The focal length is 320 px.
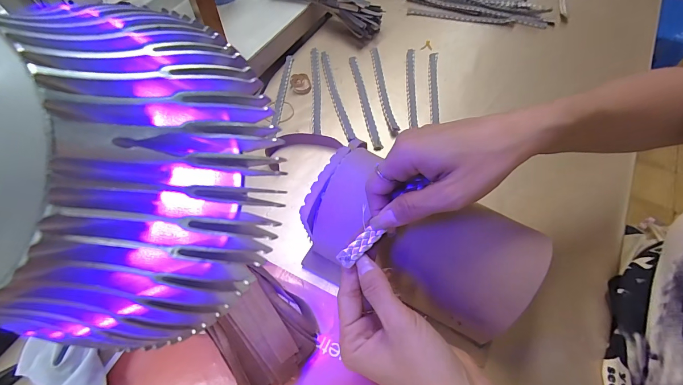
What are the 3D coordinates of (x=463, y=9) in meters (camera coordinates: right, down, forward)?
(0.224, -0.338, 0.587)

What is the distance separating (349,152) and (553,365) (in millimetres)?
293

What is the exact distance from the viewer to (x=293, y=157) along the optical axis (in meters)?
0.435

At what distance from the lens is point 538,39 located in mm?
557

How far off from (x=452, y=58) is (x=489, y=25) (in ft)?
0.400

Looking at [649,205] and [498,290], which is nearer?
[498,290]

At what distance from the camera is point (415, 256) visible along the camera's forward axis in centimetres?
27.7

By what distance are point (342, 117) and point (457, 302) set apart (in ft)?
0.991

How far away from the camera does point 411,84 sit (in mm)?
499

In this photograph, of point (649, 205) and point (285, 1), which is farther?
point (649, 205)

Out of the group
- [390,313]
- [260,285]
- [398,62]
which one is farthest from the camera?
[398,62]

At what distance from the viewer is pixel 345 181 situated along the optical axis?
0.292m

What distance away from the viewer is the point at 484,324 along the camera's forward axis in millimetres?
275

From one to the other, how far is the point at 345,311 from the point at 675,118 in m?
0.319

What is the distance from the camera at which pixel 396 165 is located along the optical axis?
22.2 cm

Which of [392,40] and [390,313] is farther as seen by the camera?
[392,40]

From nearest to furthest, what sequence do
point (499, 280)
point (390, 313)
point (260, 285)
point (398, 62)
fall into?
point (390, 313)
point (499, 280)
point (260, 285)
point (398, 62)

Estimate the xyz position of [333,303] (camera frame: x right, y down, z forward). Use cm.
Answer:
(-0.8, 12.0, 34.3)

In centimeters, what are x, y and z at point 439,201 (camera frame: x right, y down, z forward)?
(6.5, 0.6, 21.2)

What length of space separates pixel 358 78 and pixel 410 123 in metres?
0.119

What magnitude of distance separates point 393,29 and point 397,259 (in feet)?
1.509

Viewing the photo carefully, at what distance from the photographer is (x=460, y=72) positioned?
511 mm

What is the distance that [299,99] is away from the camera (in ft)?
1.629
